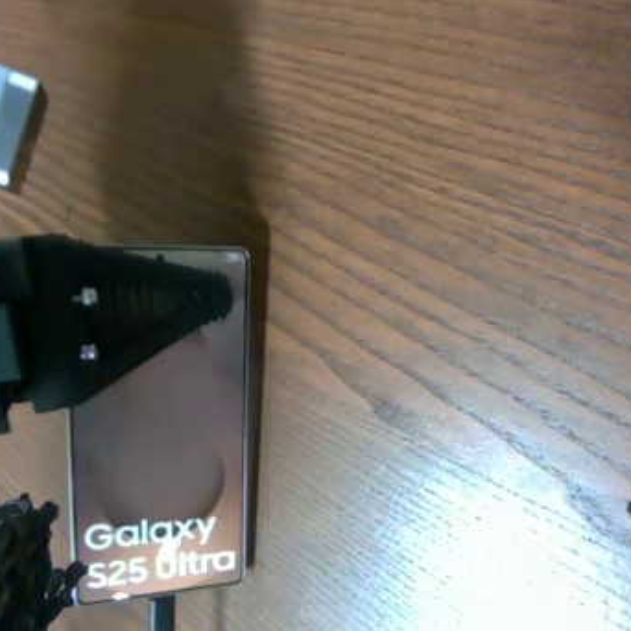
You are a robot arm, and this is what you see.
Q1. How much reach is still needed along the approach axis to get level with the phone at column 168, row 428?
A1. 14.5 cm

Q2. sideways move needed to align with the phone at column 168, row 428?
A2. 6.9 cm left

